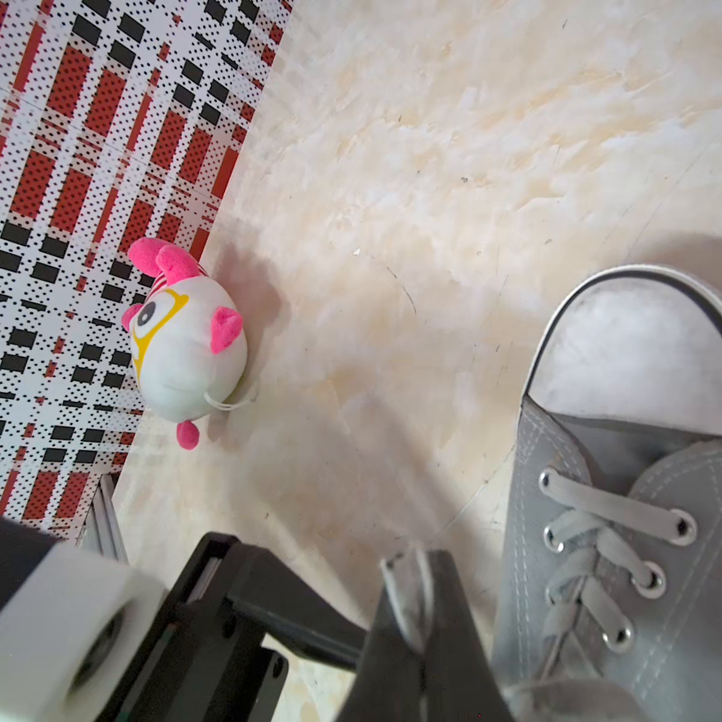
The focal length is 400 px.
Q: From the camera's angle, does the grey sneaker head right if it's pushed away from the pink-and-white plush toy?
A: yes
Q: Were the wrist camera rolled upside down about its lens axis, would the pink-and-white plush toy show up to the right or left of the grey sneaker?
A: right
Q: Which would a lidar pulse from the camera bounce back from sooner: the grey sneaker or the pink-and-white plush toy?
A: the grey sneaker
